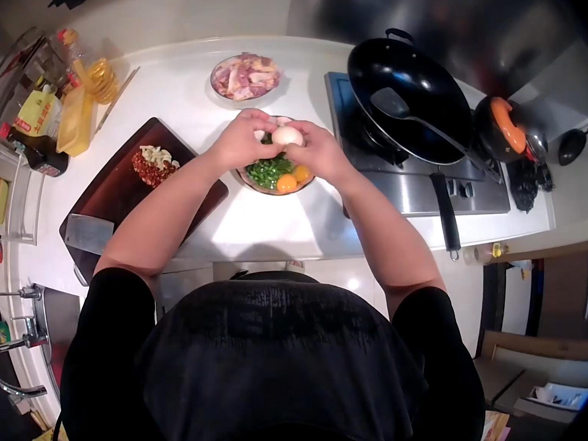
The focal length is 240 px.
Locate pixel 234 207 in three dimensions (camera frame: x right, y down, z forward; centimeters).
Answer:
(-12.1, -2.7, 46.9)

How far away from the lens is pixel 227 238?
0.45 metres

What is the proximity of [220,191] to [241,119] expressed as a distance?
6.74 inches

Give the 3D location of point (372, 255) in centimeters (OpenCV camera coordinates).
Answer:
(10.9, 4.9, 31.3)

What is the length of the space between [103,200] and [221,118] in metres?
0.34

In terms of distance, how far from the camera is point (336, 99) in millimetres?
541

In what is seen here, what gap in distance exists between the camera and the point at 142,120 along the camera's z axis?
44.7 centimetres

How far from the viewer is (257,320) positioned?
0.706 feet

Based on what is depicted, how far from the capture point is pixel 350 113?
1.740 ft

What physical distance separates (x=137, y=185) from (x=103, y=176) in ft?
0.33

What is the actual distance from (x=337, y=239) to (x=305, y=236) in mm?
68

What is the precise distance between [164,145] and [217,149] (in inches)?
9.18

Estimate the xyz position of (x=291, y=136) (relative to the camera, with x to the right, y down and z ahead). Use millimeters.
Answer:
(-4, -130, 347)

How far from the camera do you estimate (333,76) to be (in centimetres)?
54.8

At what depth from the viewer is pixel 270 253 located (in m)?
0.46

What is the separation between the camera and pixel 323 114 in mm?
538

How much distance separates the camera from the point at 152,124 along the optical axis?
44.9 cm

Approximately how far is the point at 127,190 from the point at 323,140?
1.400 feet

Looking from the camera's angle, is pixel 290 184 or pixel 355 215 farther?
pixel 290 184
